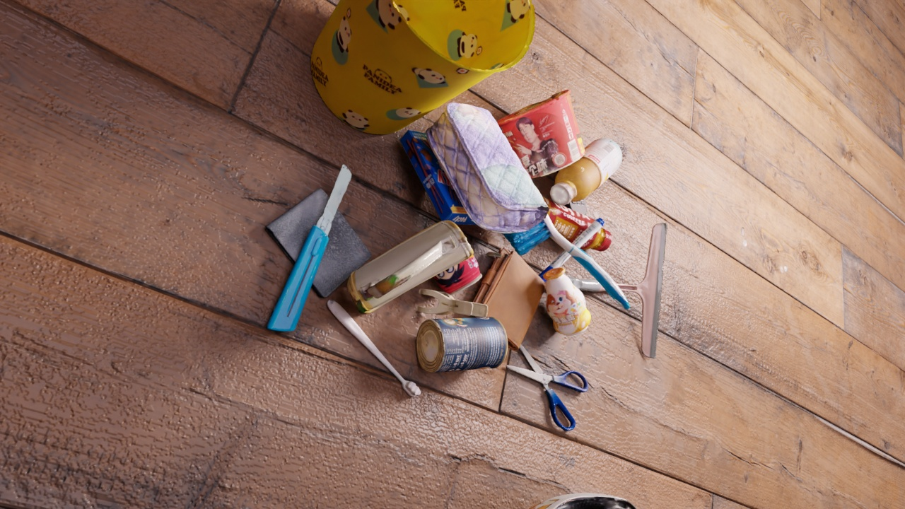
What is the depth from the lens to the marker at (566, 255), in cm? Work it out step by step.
Opposite edges: (541, 277), (603, 219)
Physical size across the line of sight: about 14.0 cm
Size in pixels = sqrt((603 - 541)^2 + (277 - 219)^2) = 85 px
Focal length: about 650 px
Distance from the camera = focal length * physical size / size in pixels = 650 * 14.0 / 85 = 107.1 cm
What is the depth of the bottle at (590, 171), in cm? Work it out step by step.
Opposite edges: (553, 201), (617, 143)
Physical size across the line of sight: about 14.9 cm
Size in pixels = sqrt((617 - 553)^2 + (201 - 143)^2) = 86 px
Distance from the camera = focal length * physical size / size in pixels = 650 * 14.9 / 86 = 112.6 cm
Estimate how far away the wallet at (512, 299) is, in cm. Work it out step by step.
Opposite edges: (505, 251), (517, 348)
Physical size across the line of sight: about 15.2 cm
Size in pixels = sqrt((517 - 505)^2 + (348 - 251)^2) = 98 px
Distance from the camera = focal length * physical size / size in pixels = 650 * 15.2 / 98 = 100.8 cm
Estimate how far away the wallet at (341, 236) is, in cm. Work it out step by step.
Opposite edges: (293, 207), (348, 277)
Physical size across the line of sight: about 11.9 cm
Size in pixels = sqrt((348 - 293)^2 + (277 - 207)^2) = 89 px
Distance from the camera = focal length * physical size / size in pixels = 650 * 11.9 / 89 = 86.9 cm
